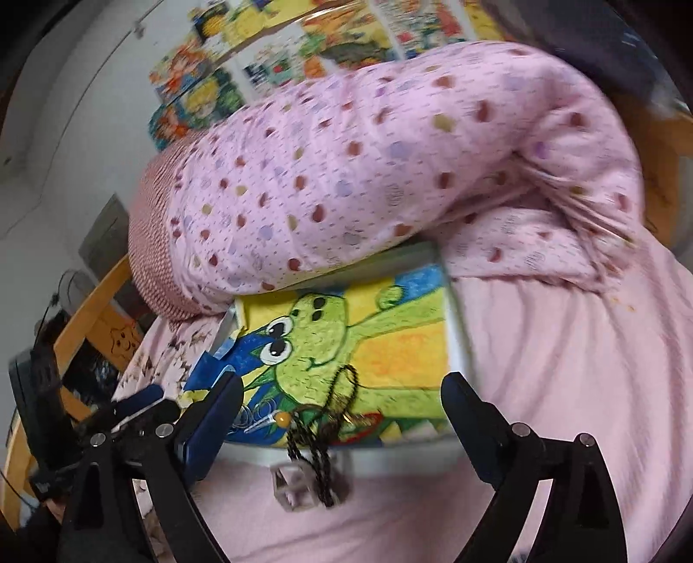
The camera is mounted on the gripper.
Query: From the spot at pixel <417, 202>, how far is the tray located at <459, 342>?
Result: 5.7 in
Query: Which sits in front relative to the camera, the spot at pixel <150, 171> or the tray located at <459, 342>?
Result: The tray located at <459, 342>
Query: Compute the depth of the spot at pixel <340, 247> in camera coordinates.
Result: 11.3 in
Query: Depth of the spot at pixel <285, 281> from the viewer?
Result: 13.6 in
